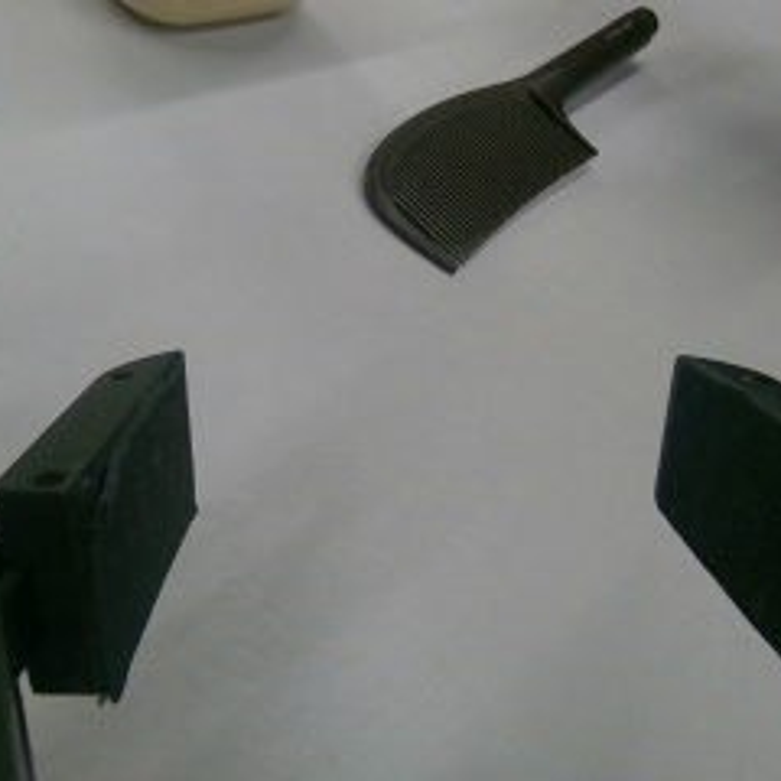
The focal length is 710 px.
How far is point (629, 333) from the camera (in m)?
0.237
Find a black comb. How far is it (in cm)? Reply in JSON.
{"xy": [473, 157], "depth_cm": 25.5}
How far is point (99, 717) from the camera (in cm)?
13.0
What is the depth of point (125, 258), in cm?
18.9
